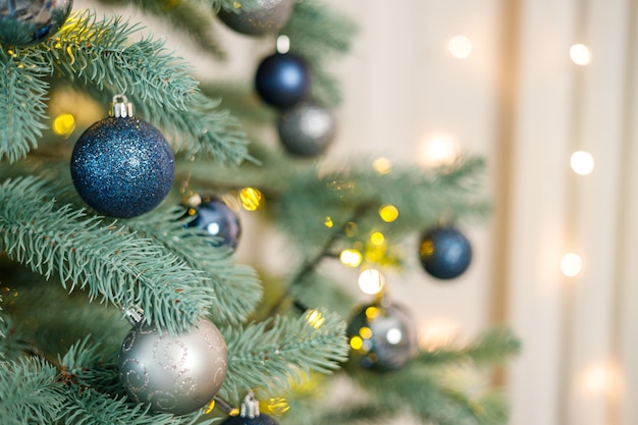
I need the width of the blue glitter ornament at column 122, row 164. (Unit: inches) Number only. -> 2.4
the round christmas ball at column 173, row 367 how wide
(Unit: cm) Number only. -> 6.2
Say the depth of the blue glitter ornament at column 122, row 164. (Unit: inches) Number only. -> 23.1
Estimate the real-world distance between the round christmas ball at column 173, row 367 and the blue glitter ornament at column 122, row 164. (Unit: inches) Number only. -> 4.7
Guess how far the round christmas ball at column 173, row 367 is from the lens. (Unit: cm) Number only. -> 57.9
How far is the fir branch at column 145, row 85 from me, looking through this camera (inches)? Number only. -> 23.3
